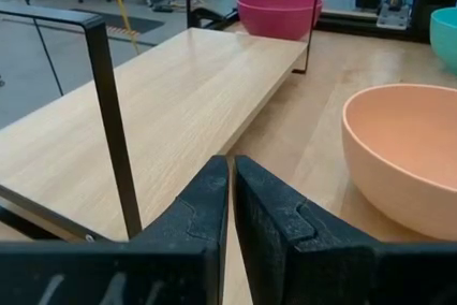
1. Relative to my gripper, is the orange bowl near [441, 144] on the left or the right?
Right.
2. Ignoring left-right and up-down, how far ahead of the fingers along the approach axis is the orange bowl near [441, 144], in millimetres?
180 millimetres.
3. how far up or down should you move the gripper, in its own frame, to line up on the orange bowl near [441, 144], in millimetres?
Down 72 millimetres.
